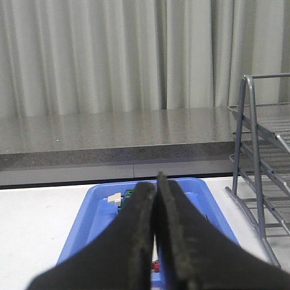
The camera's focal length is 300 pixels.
Verify: the blue tray near 84,223 has smaller depth from the camera than pixel 247,35. Return JSON.
Answer: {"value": true}
Which object has the greater depth, pixel 156,29 or pixel 103,145? Return JSON.
Answer: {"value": "pixel 156,29"}
Which is farther from the spot the photo was taken from, pixel 79,17 or pixel 237,247? Return JSON.
Answer: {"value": "pixel 79,17"}
Find the distance between pixel 272,87 and the camera. Use centimeters. Return JSON.
Answer: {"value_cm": 122.4}
